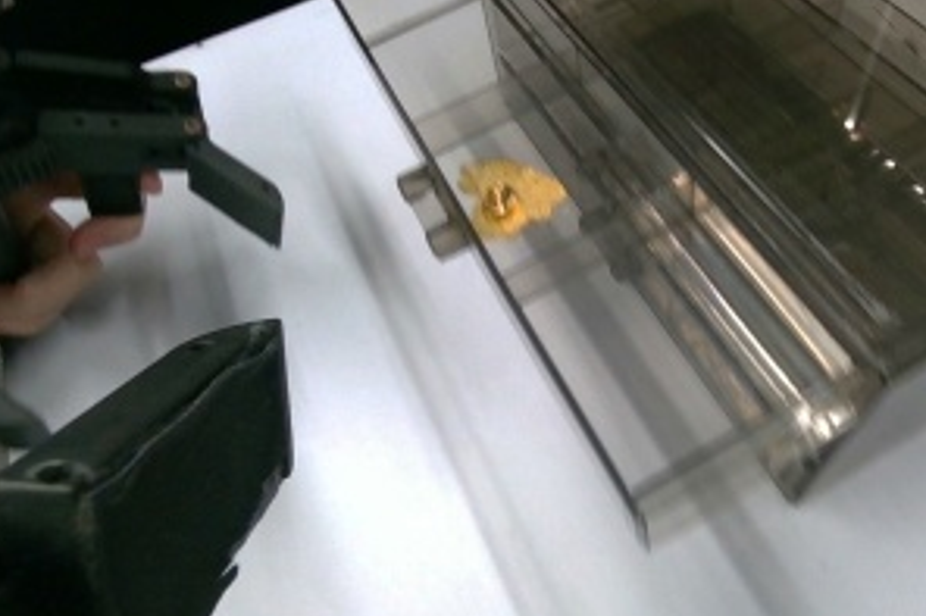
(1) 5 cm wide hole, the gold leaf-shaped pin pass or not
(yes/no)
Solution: Yes.
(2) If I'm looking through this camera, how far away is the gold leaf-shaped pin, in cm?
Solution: 22.1
